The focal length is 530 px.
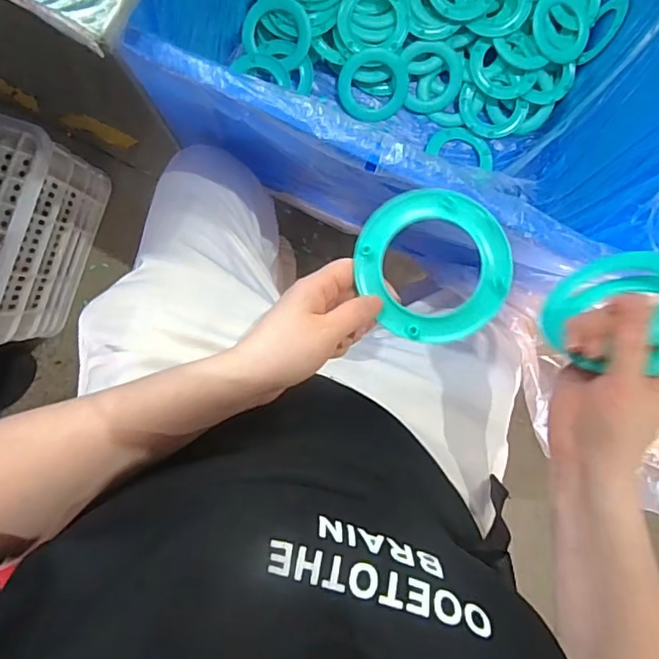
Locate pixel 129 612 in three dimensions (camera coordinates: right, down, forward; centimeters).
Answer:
(-7.4, 10.2, 20.5)

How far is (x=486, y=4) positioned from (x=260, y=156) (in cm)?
42.7

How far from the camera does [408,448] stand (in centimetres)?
43.4

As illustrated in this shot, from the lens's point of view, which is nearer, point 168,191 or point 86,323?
point 86,323

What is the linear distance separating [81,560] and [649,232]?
49.3cm

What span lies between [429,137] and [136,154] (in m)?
0.660

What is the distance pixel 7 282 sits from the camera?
782 millimetres

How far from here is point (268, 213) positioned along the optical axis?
0.685m

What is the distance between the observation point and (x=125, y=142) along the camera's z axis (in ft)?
3.393

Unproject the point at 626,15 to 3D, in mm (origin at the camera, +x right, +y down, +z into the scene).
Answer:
(423, -449, 722)

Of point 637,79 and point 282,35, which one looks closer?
point 637,79

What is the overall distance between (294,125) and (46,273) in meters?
0.676

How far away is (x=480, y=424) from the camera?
1.794ft

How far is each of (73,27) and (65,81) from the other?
806 mm

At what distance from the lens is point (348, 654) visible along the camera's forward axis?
0.216 metres

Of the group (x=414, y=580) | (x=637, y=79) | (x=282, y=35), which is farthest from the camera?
(x=282, y=35)

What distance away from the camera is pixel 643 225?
486 millimetres

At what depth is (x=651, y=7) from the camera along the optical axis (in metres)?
0.665

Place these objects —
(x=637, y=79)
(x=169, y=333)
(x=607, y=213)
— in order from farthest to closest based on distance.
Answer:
1. (x=637, y=79)
2. (x=607, y=213)
3. (x=169, y=333)

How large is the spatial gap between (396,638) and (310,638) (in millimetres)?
37

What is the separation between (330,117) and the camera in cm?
41.9

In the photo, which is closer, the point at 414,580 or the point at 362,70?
the point at 414,580

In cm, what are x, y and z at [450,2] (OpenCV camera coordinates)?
(18.1, -49.1, 74.8)
